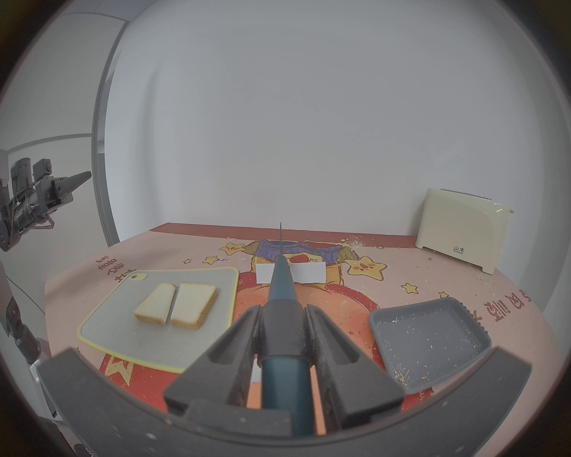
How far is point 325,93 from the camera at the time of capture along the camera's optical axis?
34.5cm

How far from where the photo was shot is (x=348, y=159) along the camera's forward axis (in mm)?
393

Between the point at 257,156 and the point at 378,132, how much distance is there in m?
0.369

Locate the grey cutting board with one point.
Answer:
[113, 323]

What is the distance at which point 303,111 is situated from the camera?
37.8 cm

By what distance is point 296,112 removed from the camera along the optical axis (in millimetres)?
385

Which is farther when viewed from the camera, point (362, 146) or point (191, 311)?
point (362, 146)

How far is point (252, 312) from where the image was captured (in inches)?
3.14

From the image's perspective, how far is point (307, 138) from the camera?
40.3 cm

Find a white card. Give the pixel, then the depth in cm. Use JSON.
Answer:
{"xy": [310, 273], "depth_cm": 23.7}

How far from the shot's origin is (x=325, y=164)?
1.358 ft

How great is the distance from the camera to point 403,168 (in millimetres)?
358

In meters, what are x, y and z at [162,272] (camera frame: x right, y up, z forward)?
(-0.257, -0.089, 0.263)

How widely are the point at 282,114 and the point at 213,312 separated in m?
0.510

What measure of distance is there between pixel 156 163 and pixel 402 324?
0.977 m

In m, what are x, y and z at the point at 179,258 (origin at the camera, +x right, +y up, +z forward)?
(-0.258, -0.071, 0.326)

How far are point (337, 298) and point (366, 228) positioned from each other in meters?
0.309

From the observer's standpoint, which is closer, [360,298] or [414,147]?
[360,298]

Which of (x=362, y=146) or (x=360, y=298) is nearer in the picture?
(x=360, y=298)

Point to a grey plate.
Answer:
[430,340]

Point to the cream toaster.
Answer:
(463, 228)
